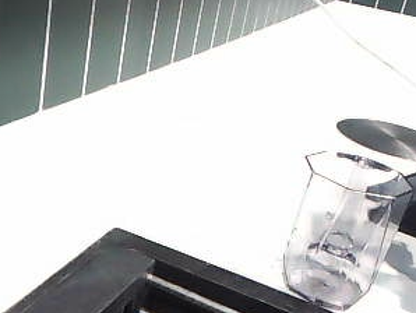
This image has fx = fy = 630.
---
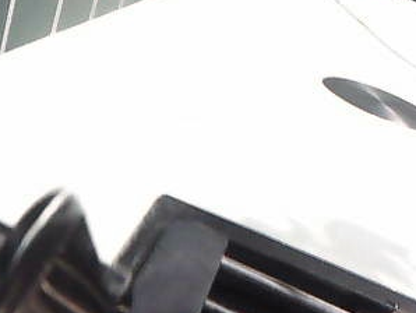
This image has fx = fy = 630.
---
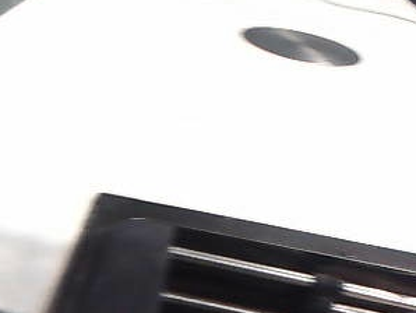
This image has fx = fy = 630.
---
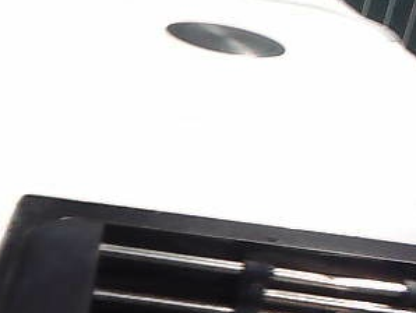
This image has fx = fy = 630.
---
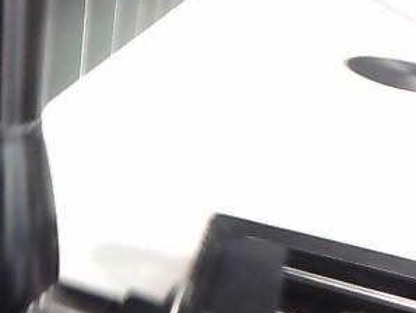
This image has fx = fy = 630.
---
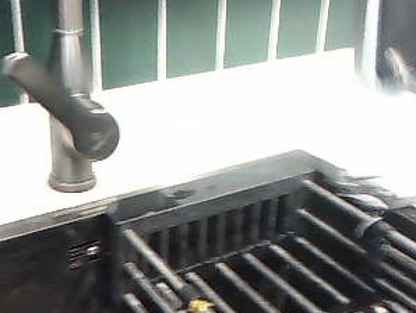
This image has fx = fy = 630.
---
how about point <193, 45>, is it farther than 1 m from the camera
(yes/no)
No.
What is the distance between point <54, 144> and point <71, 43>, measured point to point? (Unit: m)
About 0.090 m.
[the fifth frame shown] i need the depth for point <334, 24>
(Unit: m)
About 1.132 m.
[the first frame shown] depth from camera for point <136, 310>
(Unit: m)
About 0.479 m.
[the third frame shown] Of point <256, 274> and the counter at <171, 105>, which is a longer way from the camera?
The counter at <171, 105>.
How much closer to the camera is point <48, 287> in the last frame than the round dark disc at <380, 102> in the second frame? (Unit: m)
0.369 m.
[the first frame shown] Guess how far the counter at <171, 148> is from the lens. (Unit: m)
About 0.737 m.
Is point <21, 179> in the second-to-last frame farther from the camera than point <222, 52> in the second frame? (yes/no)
No.
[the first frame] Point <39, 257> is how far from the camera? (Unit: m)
About 0.472 m.
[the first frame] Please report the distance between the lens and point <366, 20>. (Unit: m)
About 1.784 m.
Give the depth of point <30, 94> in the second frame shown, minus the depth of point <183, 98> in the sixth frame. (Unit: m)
-0.263 m.
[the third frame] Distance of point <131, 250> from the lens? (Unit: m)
About 0.346 m.
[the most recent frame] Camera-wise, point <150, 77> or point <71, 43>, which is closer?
Point <71, 43>.
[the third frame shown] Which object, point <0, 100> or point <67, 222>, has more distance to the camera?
Point <0, 100>.
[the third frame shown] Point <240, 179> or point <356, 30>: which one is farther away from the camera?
Point <356, 30>.
